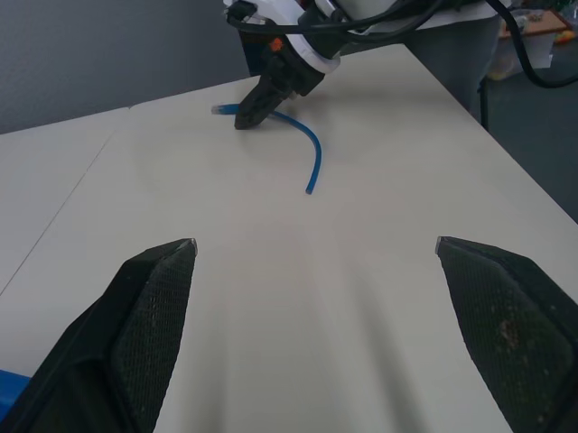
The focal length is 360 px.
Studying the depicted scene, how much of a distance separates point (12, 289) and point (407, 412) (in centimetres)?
34.7

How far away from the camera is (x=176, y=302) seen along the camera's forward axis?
0.280 feet

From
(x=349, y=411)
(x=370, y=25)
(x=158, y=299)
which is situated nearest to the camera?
(x=158, y=299)

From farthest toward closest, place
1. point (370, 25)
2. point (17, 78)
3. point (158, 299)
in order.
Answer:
point (17, 78)
point (370, 25)
point (158, 299)

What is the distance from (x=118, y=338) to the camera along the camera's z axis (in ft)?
0.194

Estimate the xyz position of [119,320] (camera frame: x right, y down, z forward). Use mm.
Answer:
(-30, 18, 62)

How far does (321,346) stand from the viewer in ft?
0.690

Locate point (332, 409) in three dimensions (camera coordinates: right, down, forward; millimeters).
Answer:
(23, 101, 185)

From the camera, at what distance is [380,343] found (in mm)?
204

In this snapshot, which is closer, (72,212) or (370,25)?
(370,25)

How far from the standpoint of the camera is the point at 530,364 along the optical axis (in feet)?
0.211

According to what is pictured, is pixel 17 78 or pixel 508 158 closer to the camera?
pixel 508 158

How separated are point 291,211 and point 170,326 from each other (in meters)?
0.231

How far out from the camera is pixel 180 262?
0.090m

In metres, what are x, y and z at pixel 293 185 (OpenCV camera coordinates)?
(0.004, -0.031, 0.332)

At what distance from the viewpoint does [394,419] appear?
17.5 cm

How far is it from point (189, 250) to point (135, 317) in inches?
1.45

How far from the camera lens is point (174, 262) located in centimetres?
8.6

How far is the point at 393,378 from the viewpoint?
18.9 cm

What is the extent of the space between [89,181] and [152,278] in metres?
0.425

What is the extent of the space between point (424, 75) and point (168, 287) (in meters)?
0.476
